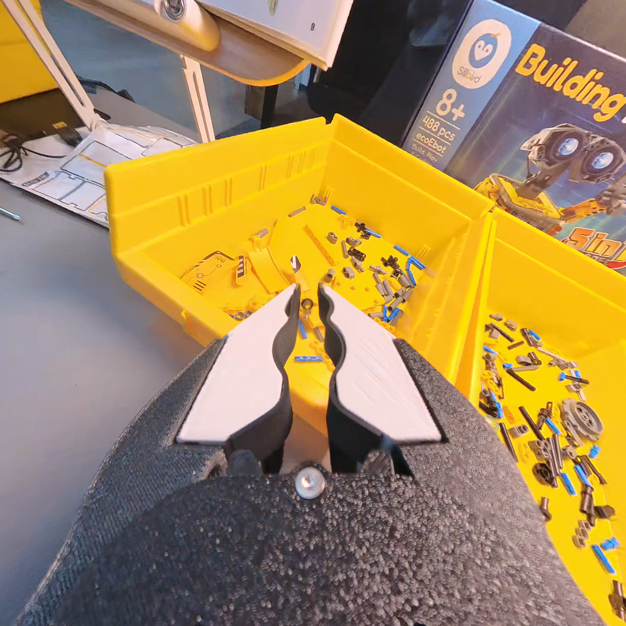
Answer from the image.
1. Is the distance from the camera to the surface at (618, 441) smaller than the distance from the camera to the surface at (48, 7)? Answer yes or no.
Yes.
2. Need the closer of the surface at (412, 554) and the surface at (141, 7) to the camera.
The surface at (412, 554).
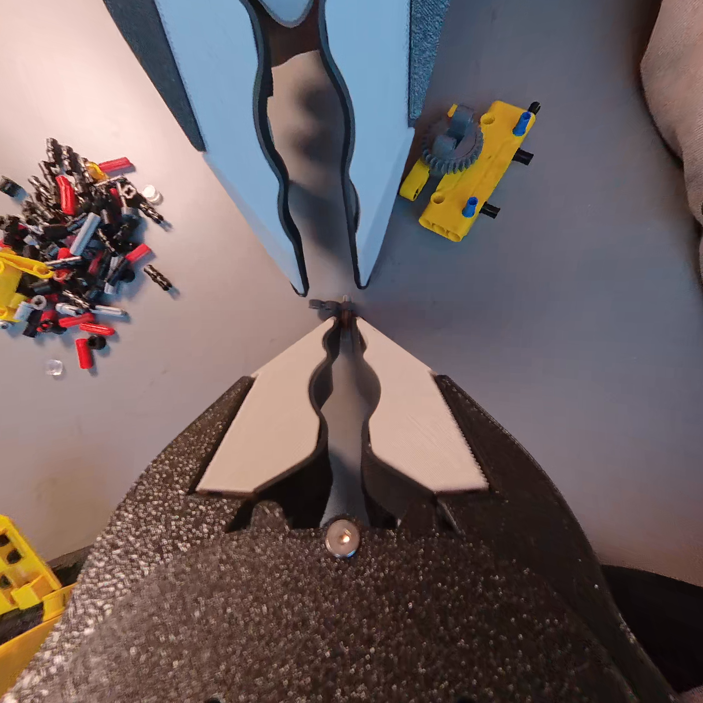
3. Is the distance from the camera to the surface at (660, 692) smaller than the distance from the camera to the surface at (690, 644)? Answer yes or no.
Yes.
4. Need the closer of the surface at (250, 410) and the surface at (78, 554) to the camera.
The surface at (250, 410).
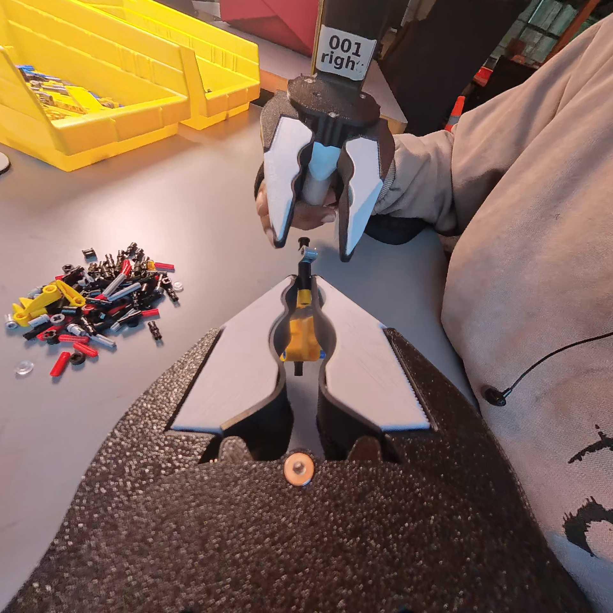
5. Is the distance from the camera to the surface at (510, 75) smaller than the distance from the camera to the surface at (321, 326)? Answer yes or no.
No.
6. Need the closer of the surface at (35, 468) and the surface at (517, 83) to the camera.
The surface at (35, 468).
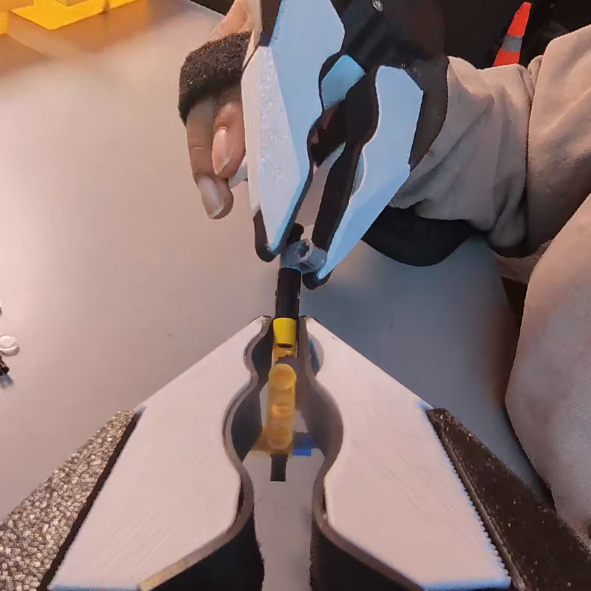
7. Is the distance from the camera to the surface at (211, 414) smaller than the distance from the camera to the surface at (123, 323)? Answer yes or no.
Yes.
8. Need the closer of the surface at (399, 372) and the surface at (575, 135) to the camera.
The surface at (399, 372).
